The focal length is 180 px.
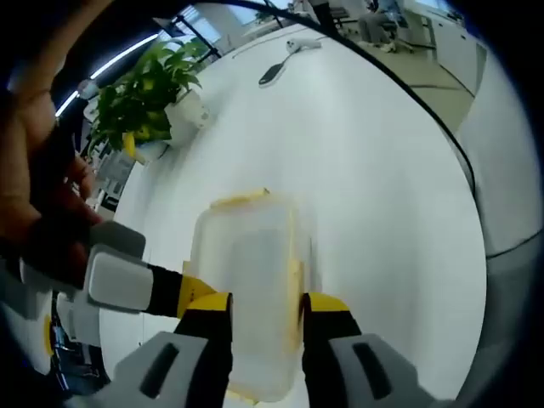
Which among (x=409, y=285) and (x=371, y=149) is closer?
(x=409, y=285)

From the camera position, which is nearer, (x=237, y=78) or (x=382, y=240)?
(x=382, y=240)

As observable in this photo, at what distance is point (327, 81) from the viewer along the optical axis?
0.289 metres

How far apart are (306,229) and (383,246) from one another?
0.087 metres

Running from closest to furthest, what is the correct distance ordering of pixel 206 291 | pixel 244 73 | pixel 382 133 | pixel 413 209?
pixel 206 291
pixel 413 209
pixel 382 133
pixel 244 73

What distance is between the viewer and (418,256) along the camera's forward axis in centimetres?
12.4

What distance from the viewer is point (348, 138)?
8.44 inches

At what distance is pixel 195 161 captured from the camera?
38.8 cm

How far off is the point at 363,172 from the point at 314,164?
2.56 inches

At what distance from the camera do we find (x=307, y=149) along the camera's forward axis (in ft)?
0.789

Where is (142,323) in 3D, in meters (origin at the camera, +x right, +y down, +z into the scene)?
(-0.290, 0.258, 0.271)

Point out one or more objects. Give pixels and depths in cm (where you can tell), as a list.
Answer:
- potted plant [139, 102]: 28.0 cm
- white table [374, 171]: 18.0 cm
- black cable [422, 103]
- clear plastic container [251, 263]
- dark handset [274, 75]: 38.8 cm

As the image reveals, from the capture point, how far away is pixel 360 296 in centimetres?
14.0

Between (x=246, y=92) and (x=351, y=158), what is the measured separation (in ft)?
1.312

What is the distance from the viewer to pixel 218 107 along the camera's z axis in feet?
1.559

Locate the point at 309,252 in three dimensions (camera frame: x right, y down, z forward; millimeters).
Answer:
(43, 44, 183)

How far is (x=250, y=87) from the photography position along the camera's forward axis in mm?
440

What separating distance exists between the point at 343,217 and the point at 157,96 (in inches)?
18.23
